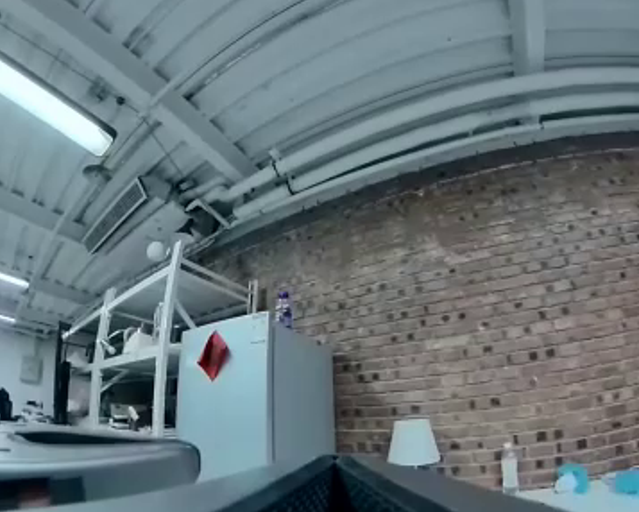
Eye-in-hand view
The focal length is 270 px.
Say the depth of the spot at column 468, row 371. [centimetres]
about 98 cm

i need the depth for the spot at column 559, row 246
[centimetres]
about 102 cm

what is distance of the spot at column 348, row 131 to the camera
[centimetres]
about 142 cm

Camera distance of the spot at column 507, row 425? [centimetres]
about 80 cm

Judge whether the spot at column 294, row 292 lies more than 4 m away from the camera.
no

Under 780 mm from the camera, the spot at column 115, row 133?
no

